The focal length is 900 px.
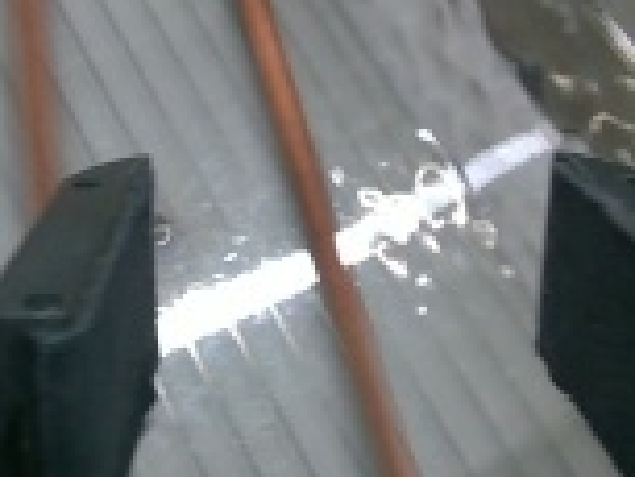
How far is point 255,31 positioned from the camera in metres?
0.230

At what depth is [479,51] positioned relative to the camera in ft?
0.647

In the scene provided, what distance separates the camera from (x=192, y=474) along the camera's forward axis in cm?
19.2

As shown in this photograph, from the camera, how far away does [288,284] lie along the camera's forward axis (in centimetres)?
21.1

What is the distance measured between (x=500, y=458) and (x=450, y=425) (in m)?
0.013

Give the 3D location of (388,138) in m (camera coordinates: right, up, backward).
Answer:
(0.018, 0.026, -0.229)

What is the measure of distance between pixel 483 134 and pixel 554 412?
0.066 metres

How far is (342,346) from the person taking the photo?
0.682 feet

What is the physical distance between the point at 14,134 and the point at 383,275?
3.73 inches

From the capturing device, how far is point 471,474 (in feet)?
0.667

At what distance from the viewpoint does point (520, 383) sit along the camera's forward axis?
8.39 inches

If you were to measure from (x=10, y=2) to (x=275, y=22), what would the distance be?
6.9 cm

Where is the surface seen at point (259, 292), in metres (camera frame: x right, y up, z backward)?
(-0.014, -0.012, -0.209)

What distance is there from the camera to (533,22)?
0.178 meters

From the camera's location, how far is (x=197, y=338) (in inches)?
7.98

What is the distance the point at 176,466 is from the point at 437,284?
0.241ft

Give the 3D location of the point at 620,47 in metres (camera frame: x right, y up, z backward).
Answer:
(0.054, 0.034, -0.161)

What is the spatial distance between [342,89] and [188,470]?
0.102 m
